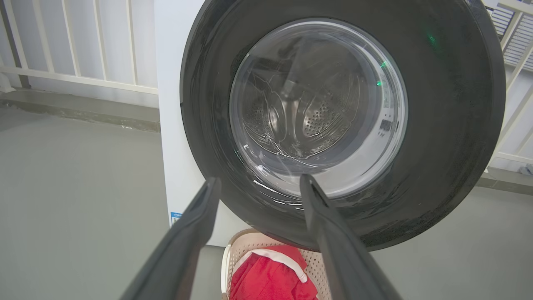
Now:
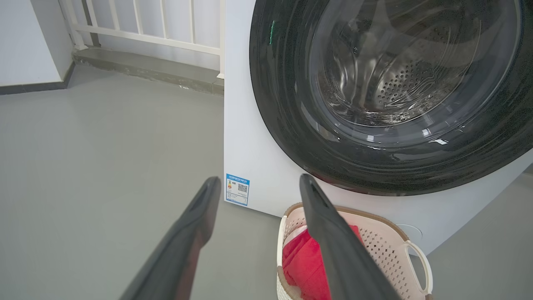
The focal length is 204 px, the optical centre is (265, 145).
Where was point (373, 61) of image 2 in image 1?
[296, 101]
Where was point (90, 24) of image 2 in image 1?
[19, 66]
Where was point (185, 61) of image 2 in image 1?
[128, 101]
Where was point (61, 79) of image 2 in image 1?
out of view
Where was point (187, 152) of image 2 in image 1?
[132, 197]
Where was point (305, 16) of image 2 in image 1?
[234, 69]
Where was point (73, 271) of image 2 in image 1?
out of view
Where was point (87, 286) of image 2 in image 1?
out of view
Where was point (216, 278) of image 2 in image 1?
out of view
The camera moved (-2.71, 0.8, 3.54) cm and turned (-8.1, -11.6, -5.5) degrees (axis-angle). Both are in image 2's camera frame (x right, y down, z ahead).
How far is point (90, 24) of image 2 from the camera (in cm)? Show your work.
Same point in image 1: (19, 66)
Lens distortion: too large to triangulate
Estimated depth ≈ 94.8 cm
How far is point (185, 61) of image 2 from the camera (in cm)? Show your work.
Same point in image 1: (128, 101)
Lens distortion: small
Corrected for the turn = (128, 101) rotated by (8.1, 11.6, 5.5) degrees = (183, 66)
Shift in y = 66 - 61 = 5 px, too small to triangulate
Estimated depth ≈ 100.3 cm
